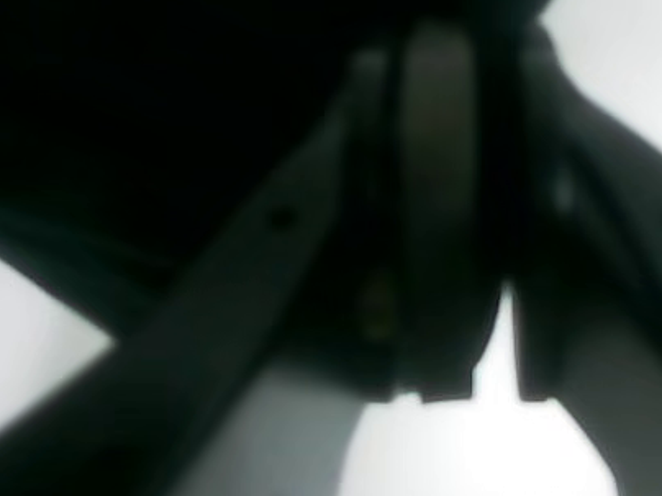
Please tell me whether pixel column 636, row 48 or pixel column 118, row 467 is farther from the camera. pixel column 636, row 48
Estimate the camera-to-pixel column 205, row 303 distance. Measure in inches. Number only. 3.0
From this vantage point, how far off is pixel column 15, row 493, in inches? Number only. 2.3
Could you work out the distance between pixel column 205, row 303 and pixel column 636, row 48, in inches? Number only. 9.4
